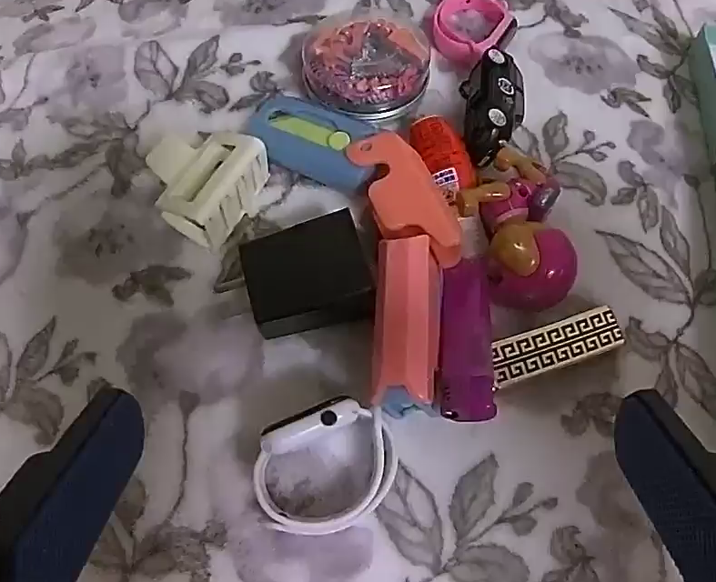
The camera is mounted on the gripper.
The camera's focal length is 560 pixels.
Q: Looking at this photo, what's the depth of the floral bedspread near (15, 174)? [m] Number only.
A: 0.281
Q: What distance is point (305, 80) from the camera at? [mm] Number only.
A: 308
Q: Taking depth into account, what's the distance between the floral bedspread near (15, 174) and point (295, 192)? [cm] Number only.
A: 17.3
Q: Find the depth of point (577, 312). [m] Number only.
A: 0.249
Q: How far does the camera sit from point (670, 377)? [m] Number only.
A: 0.234
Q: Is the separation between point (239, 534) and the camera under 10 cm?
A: no
